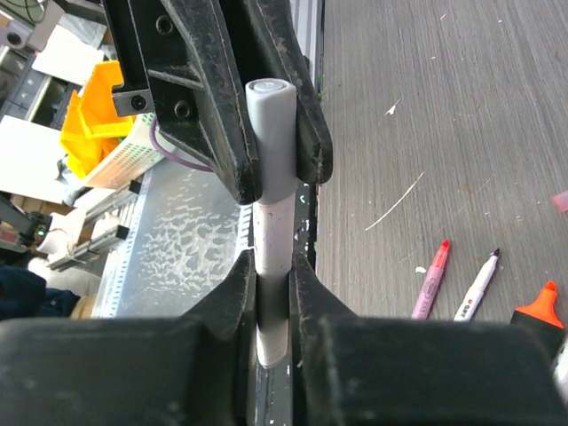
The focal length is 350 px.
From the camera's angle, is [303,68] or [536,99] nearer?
[303,68]

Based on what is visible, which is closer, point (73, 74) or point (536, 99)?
point (536, 99)

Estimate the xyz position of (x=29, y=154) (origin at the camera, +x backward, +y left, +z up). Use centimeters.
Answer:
(-318.9, 230.8, 57.5)

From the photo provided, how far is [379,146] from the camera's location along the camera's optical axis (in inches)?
15.20

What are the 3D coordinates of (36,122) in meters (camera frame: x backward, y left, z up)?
(-3.543, 2.491, 0.967)

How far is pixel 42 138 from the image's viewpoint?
330.7 centimetres

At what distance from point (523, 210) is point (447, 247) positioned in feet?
0.201

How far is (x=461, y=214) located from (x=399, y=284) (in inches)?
3.19

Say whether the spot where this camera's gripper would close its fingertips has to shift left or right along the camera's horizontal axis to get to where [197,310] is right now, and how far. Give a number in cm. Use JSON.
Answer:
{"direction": "left", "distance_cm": 1.8}

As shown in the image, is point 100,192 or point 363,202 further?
point 100,192

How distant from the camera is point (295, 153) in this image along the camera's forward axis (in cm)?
8.9

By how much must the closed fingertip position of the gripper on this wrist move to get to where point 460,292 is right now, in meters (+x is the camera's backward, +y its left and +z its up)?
(-0.128, -0.147, -0.043)

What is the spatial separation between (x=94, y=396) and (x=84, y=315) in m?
1.087

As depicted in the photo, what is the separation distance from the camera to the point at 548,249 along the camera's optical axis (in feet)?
0.812

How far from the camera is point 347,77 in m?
0.466

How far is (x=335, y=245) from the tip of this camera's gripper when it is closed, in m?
0.237

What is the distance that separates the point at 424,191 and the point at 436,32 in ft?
0.648

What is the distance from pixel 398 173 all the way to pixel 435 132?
0.053m

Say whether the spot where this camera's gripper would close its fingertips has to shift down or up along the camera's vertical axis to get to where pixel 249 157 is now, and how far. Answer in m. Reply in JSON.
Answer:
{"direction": "up", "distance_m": 0.032}

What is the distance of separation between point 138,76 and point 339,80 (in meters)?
0.379

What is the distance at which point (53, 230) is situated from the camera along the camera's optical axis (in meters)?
0.918

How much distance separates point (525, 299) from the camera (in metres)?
0.246

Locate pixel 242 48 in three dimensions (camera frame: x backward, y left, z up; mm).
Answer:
(-114, 12, 56)

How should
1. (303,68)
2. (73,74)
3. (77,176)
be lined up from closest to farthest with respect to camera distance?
1. (303,68)
2. (77,176)
3. (73,74)

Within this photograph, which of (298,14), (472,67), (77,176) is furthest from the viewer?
(77,176)

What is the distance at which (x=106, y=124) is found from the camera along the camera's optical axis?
2.421ft

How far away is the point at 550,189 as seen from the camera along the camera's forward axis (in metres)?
0.260
